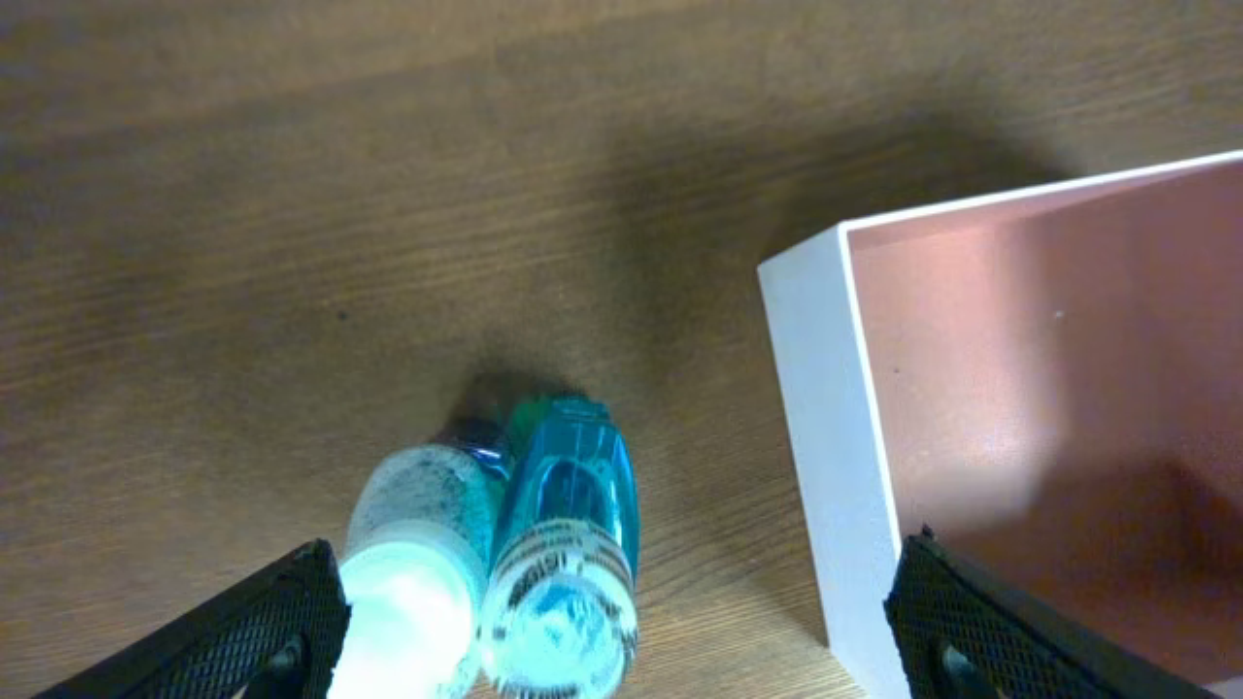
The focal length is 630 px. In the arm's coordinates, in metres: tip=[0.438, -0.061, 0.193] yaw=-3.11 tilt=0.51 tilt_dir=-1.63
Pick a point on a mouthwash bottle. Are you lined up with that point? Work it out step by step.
Mouthwash bottle: at (558, 632)
Where the gripper would land: (606, 502)
Error right in the picture ~ -0.010 m
Error up in the picture ~ -0.018 m
Picture right, in the arm's axes = (cos(yaw), sin(yaw)) = (cos(-3.11), sin(-3.11)) = (-1.000, -0.032)
Picture up, in the arm's axes = (-sin(yaw), cos(yaw)) = (0.032, -1.000)
Move = error right * picture right + error up * picture up = -0.010 * (-1.000, -0.032) + (-0.018) * (0.032, -1.000) = (0.009, 0.018) m
Target = tip + move = (0.438, -0.061) + (0.009, 0.018) = (0.447, -0.043) m
Length of the move = sqrt(0.009**2 + 0.018**2) = 0.02012 m
Lined up (within 0.02 m)? 0.02012 >= 0.02, so no
